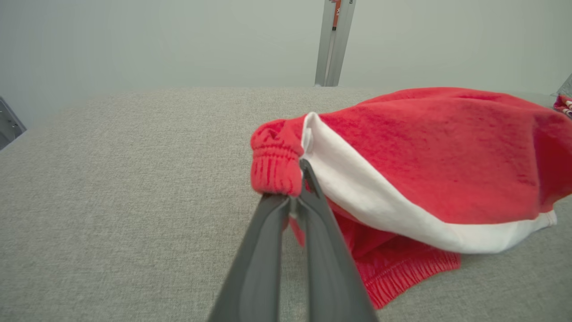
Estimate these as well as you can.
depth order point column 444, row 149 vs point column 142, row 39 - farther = point column 142, row 39
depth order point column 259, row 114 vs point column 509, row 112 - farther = point column 259, row 114
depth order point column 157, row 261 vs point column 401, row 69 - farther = point column 401, row 69
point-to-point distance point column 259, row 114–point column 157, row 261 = 202 mm
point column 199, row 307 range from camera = 133 mm
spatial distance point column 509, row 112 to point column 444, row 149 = 51 mm
